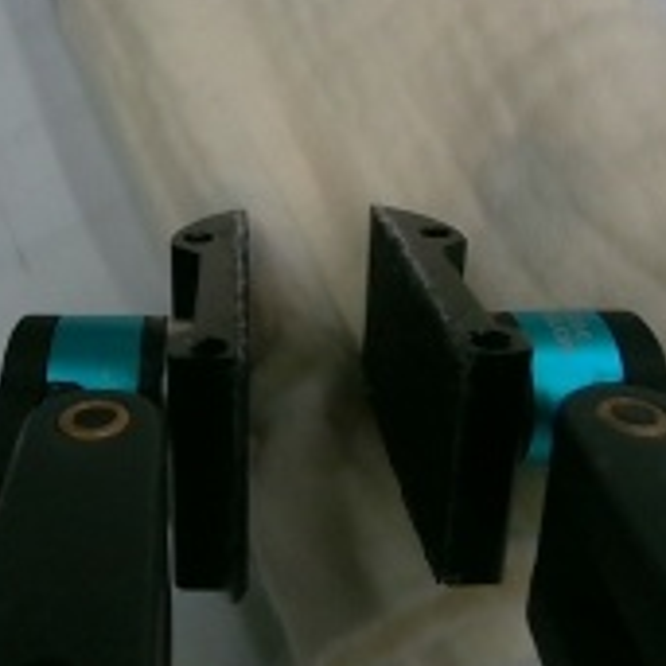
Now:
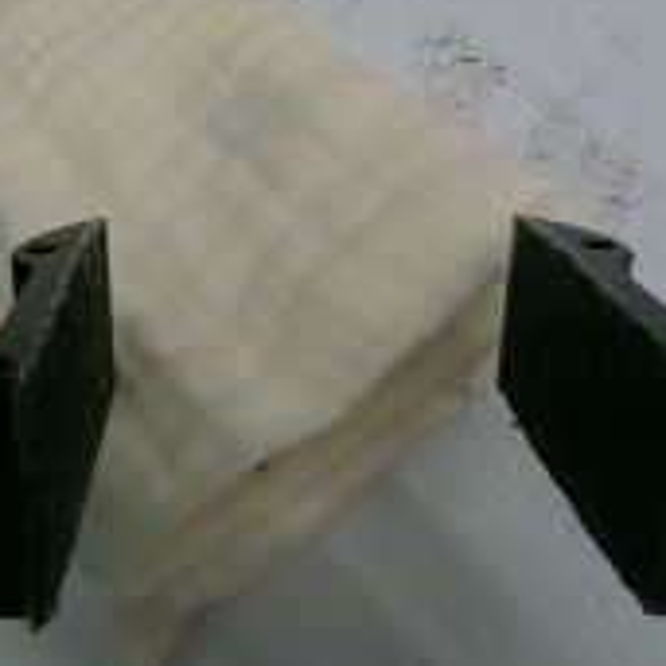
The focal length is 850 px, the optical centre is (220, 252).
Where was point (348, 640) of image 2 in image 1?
out of view
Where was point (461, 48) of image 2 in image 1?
out of view
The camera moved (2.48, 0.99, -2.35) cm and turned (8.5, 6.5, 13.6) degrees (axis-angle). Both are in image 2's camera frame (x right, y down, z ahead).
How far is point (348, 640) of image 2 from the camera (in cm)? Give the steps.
In image 1: out of view, so can't triangulate
Depth ≈ 11.2 cm
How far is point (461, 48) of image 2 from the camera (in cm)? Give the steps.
In image 1: out of view, so can't triangulate
Depth ≈ 15.6 cm
